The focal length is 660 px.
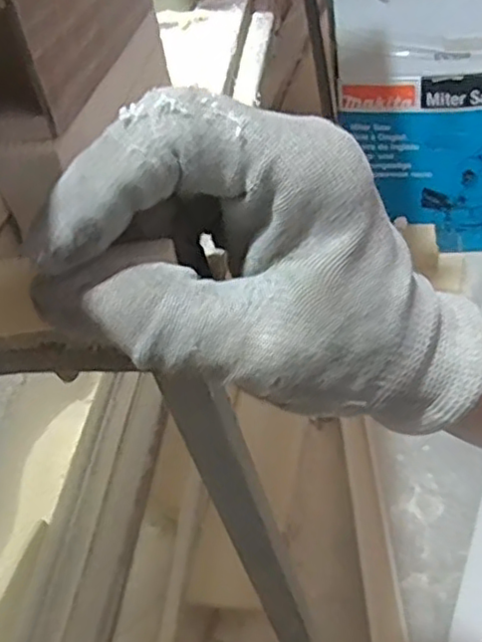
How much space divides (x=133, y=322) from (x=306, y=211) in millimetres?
49

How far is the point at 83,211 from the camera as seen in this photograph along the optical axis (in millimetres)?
150

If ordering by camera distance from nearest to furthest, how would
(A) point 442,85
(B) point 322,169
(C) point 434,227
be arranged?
(B) point 322,169 < (A) point 442,85 < (C) point 434,227

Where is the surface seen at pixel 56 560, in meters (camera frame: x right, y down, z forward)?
(-0.182, 0.240, 0.691)

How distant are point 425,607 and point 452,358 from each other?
70.4 centimetres

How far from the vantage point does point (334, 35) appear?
1.10m

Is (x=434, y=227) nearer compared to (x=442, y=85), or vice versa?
(x=442, y=85)

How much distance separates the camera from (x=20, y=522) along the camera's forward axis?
0.93 m

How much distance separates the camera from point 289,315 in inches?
6.47

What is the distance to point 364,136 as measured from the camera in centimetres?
119.8

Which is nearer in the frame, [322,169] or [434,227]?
[322,169]

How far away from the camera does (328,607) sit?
0.82 m

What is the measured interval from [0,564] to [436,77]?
0.97m

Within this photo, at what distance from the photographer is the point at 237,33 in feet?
1.30

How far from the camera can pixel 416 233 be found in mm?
1281

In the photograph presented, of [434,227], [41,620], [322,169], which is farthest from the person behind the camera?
[434,227]

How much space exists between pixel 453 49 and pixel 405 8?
0.333ft

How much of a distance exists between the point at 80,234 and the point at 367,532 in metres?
0.73

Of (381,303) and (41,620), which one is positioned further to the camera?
(41,620)

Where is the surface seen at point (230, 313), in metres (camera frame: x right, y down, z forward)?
(-0.002, -0.002, 0.163)

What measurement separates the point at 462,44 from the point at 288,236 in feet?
3.35

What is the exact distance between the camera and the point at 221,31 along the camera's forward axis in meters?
0.40

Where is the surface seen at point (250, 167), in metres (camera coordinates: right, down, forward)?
(0.003, -0.036, 0.154)
